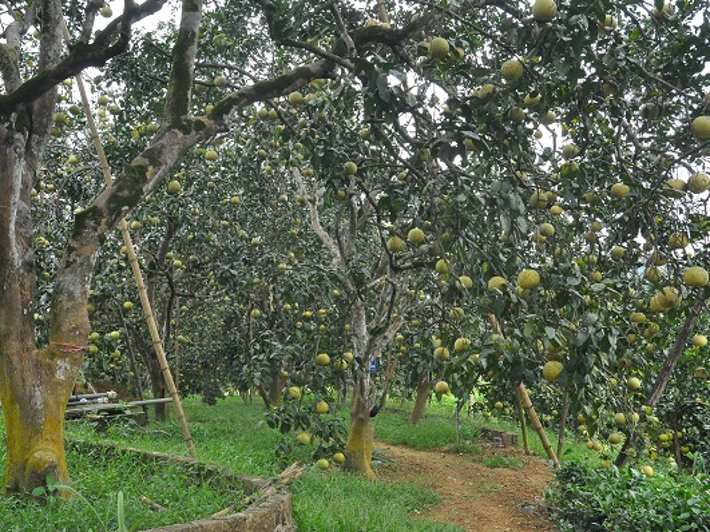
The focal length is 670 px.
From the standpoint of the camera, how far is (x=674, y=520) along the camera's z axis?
3899mm

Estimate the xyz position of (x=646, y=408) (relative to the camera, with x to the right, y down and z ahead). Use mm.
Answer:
(1649, 806, 3819)

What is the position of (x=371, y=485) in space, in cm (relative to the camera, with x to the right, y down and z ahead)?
(14, 190, 577)

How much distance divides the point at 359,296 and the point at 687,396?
4.05m

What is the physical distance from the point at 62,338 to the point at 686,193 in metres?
2.75

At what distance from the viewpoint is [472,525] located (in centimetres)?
560

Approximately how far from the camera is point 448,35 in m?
3.68

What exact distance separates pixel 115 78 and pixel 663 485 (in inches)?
194

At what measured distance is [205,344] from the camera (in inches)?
476

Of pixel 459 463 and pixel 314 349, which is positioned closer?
pixel 314 349

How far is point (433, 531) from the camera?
4602mm

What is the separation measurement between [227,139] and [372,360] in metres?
2.79

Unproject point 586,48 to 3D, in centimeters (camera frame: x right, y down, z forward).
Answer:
(89, -84, 260)

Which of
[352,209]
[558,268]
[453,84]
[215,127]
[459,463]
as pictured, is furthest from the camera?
[459,463]

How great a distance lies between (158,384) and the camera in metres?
8.70

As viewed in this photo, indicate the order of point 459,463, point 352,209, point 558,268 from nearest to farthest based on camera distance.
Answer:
point 558,268 → point 352,209 → point 459,463

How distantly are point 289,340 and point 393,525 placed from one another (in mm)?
1882

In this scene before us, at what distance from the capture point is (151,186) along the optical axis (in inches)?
121

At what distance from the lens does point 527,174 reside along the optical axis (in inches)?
154

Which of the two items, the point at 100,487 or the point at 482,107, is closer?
the point at 482,107

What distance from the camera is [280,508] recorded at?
10.4 feet

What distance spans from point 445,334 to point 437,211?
0.89m
